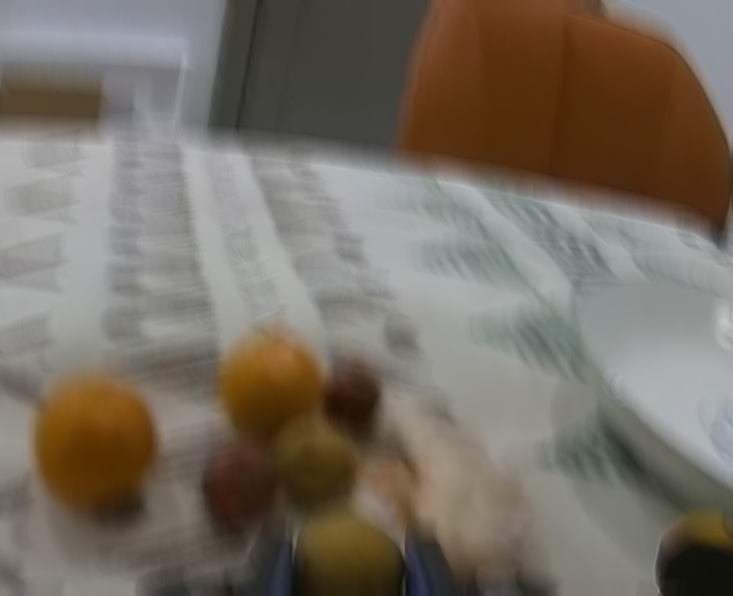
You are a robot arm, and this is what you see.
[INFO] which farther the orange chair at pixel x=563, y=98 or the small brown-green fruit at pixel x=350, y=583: orange chair
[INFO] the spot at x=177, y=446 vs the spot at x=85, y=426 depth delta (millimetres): 46
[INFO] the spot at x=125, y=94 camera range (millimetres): 1613
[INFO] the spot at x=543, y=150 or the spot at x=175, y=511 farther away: spot at x=543, y=150
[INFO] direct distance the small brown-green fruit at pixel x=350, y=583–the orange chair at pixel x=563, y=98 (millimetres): 836
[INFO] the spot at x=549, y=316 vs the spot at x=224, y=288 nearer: spot at x=224, y=288
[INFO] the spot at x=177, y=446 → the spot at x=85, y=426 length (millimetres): 51
